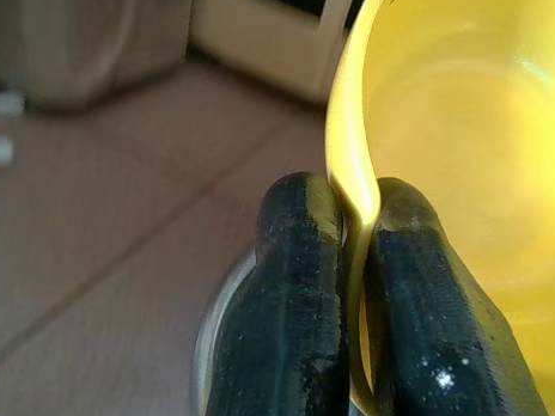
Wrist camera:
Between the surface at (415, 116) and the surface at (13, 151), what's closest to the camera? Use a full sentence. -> Of the surface at (415, 116) and the surface at (13, 151), the one in front from the camera's view is the surface at (415, 116).
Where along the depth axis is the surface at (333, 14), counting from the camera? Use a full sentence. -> The picture puts the surface at (333, 14) at a depth of 0.265 meters.
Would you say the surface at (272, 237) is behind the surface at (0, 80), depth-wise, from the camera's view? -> no
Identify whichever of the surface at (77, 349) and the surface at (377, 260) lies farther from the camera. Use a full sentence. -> Seen from the camera, of the surface at (77, 349) and the surface at (377, 260) the further one is the surface at (77, 349).
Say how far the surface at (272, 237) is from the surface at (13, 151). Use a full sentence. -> As the crow flies, the surface at (272, 237) to the surface at (13, 151) is 0.208 meters.
